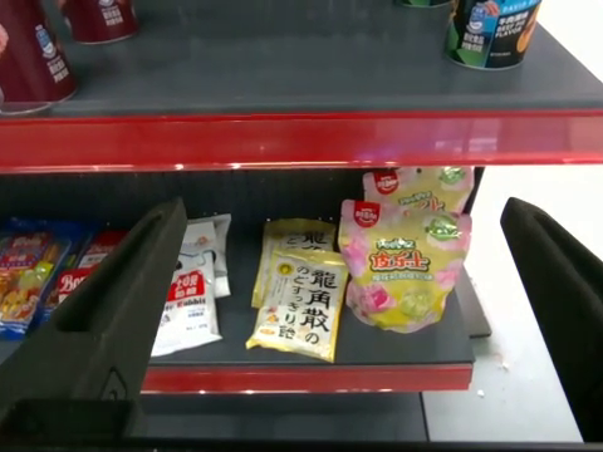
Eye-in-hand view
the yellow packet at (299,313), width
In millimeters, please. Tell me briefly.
Looks like 121 mm.
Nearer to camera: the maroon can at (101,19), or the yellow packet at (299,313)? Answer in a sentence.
The maroon can is nearer the lens.
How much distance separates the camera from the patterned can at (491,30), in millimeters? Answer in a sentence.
The depth is 312 mm.
